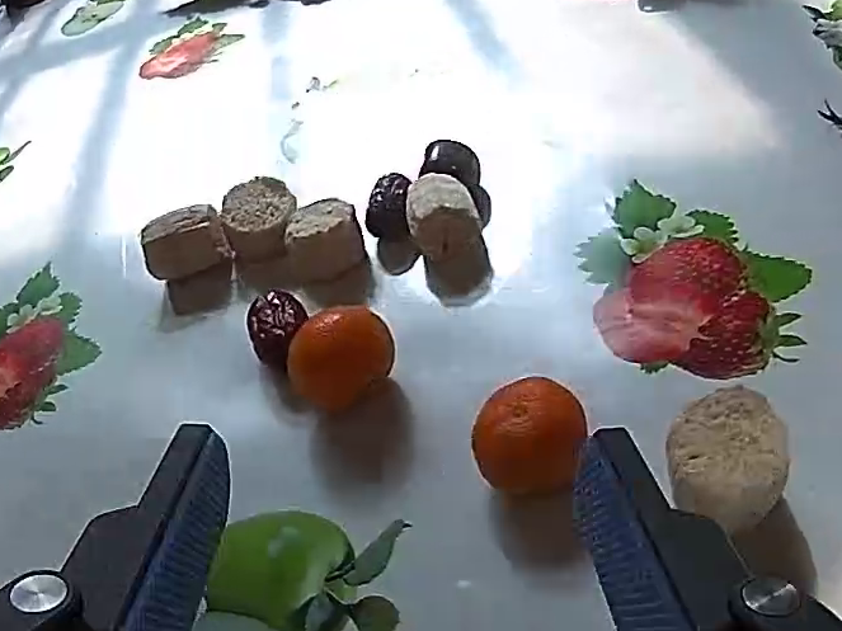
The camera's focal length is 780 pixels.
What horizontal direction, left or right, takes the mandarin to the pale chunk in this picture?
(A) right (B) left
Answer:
(A) right
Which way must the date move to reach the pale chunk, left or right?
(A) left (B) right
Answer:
(B) right
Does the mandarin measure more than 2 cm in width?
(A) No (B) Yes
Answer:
(B) Yes
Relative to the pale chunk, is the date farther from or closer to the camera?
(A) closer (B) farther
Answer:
(B) farther
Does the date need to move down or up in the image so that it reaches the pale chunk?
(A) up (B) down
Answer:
(B) down
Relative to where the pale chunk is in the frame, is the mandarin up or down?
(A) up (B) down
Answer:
(A) up
